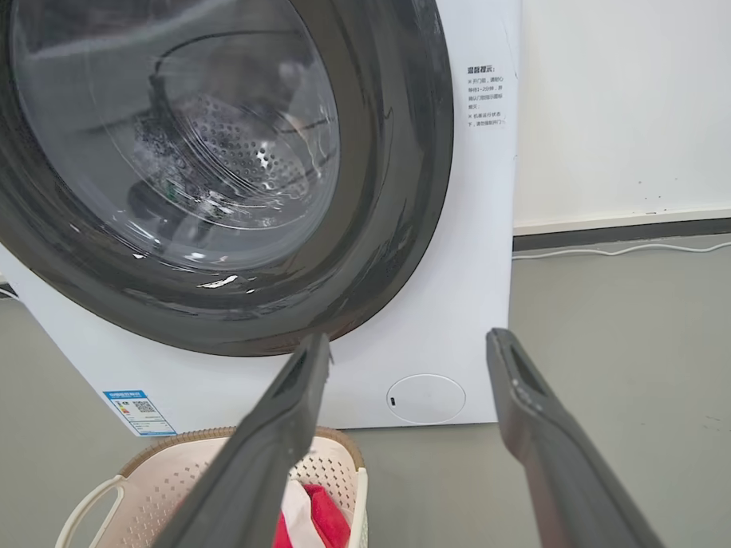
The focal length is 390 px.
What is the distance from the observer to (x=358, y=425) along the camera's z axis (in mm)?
596

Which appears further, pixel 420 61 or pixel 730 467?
pixel 730 467

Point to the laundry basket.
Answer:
(163, 482)

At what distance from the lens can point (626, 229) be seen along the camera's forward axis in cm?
98.8

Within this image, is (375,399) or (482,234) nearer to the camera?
(482,234)

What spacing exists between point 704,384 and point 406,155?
644 millimetres

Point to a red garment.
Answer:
(322, 514)

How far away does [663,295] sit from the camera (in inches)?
30.94

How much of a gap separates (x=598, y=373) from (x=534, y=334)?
0.147 metres

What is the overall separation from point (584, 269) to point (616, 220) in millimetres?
184

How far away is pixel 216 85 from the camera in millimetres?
398

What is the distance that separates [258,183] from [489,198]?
0.804ft

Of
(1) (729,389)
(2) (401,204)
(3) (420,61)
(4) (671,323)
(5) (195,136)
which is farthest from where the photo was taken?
(4) (671,323)

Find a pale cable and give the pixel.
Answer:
[689, 250]

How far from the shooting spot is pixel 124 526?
17.26 inches

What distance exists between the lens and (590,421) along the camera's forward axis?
1.834 ft

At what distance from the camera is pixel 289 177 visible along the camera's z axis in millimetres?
429

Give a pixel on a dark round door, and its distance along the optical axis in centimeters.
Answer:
(171, 148), 43.9 centimeters

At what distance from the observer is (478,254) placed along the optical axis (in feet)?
1.368

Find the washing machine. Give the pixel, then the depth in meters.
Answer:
(466, 226), 0.401 meters

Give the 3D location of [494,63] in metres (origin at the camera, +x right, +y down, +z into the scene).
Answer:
(0.107, -0.174, 0.325)

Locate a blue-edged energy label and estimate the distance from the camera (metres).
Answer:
(138, 412), 0.633 metres

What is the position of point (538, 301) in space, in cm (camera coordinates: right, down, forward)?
(39.2, 6.3, 84.9)
